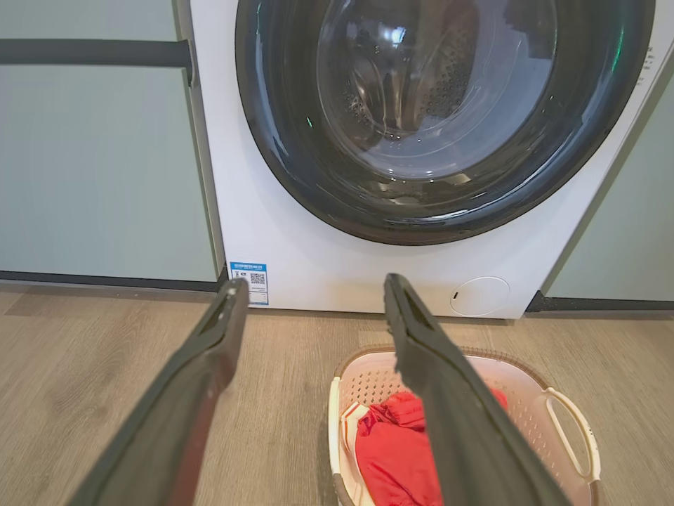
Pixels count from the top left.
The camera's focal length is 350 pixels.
<question>which one is more distant the basket at <531, 393> or the surface at <137, 234>
Use a full sentence.</question>
<answer>In this photo, of the basket at <531, 393> and the surface at <137, 234>, the more distant one is the surface at <137, 234>.</answer>
<question>Checking: how far is the basket at <531, 393> from the surface at <381, 182>? A rough figure will do. Use a full sentence.</question>
<answer>The distance separating the basket at <531, 393> and the surface at <381, 182> is roughly 36 centimetres.</answer>
<question>Which is closest to the camera between the surface at <116, 388> and the surface at <116, 52>? Use a full sentence.</question>
<answer>Depth-wise, of the surface at <116, 388> and the surface at <116, 52>, the nearer is the surface at <116, 52>.</answer>
